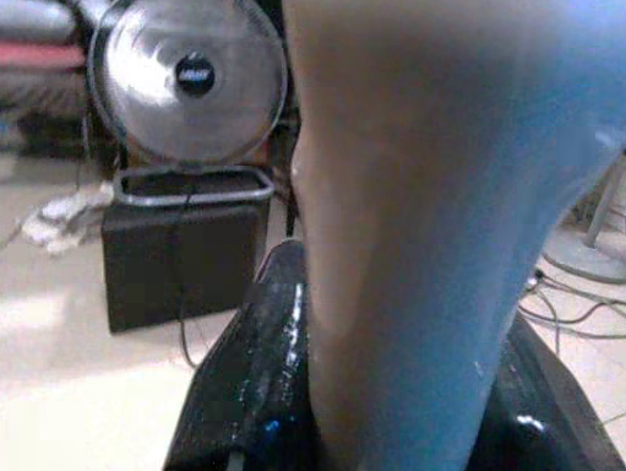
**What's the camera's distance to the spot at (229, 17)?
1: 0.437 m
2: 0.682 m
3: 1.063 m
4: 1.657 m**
3

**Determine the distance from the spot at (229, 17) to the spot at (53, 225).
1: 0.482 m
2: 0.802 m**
2

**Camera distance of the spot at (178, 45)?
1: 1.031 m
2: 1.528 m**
1

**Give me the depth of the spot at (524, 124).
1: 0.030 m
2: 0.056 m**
2

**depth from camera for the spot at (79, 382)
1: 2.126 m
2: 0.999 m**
2

